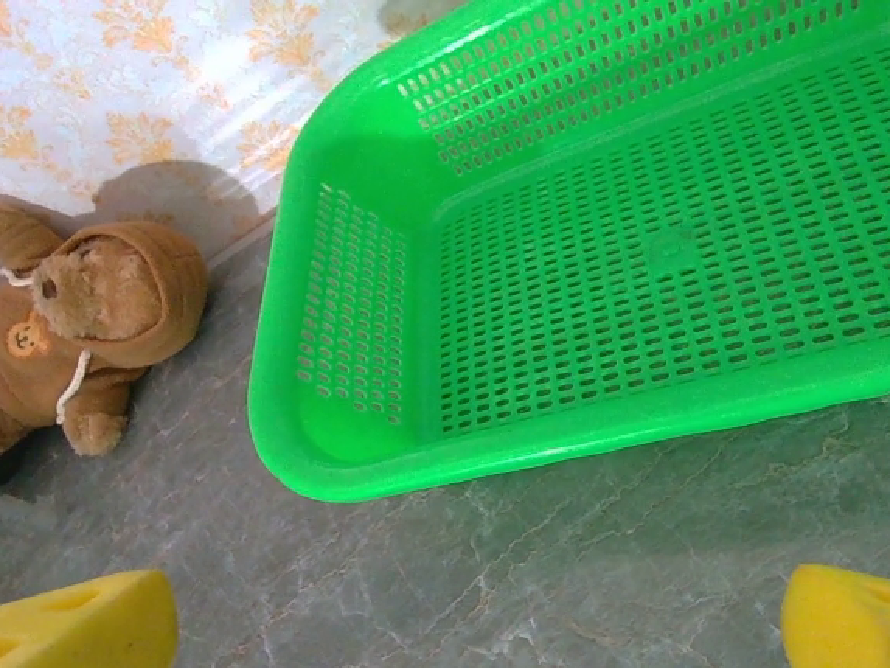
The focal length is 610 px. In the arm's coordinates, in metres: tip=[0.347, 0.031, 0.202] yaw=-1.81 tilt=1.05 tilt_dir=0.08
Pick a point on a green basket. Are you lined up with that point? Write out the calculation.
Green basket: pixel (625, 280)
Going straight down, the gripper lands at: (705, 663)
Offset right in the picture ≈ -0.007 m
Offset up in the picture ≈ 0.181 m
Picture right, in the arm's axes = (cos(yaw), sin(yaw)) = (cos(-1.81), sin(-1.81)) = (-0.237, -0.972)
Picture up, in the arm's axes = (-sin(yaw), cos(yaw)) = (0.972, -0.237)
Move = offset right * picture right + offset up * picture up = -0.007 * (-0.237, -0.972) + 0.181 * (0.972, -0.237) = (0.178, -0.036) m
New position = tip + move = (0.347, 0.031) + (0.178, -0.036) = (0.525, -0.005) m
Length of the move = sqrt(0.178^2 + (-0.036)^2) = 0.182 m
Lined up (within 0.02 m)? 0.182 >= 0.02, so no
